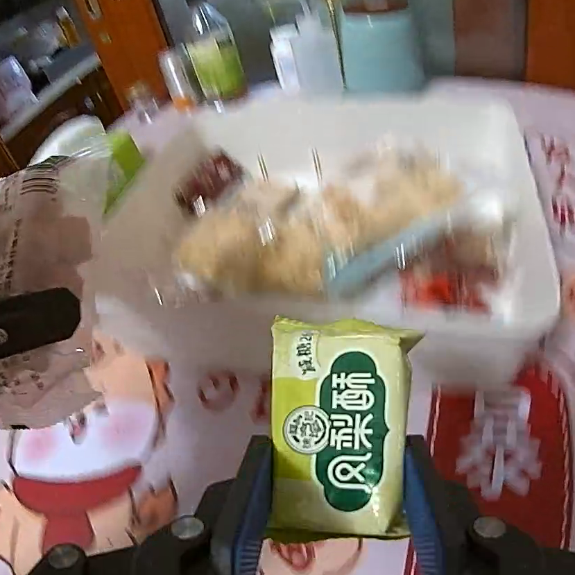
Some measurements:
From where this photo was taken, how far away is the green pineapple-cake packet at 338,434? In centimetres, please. Roughly 11.2 centimetres from the viewpoint.
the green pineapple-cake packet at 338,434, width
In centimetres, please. 3.7 centimetres wide.
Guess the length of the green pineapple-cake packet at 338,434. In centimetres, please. Estimated 6.1 centimetres.
